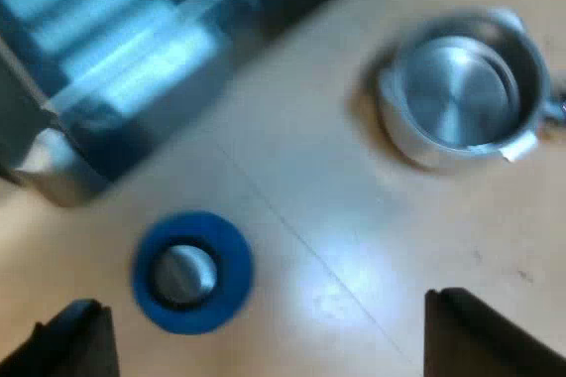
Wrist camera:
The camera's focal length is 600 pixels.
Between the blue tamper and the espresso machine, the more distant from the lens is the blue tamper.
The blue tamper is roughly 50 millimetres across.
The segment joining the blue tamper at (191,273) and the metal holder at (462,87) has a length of 137 millimetres.
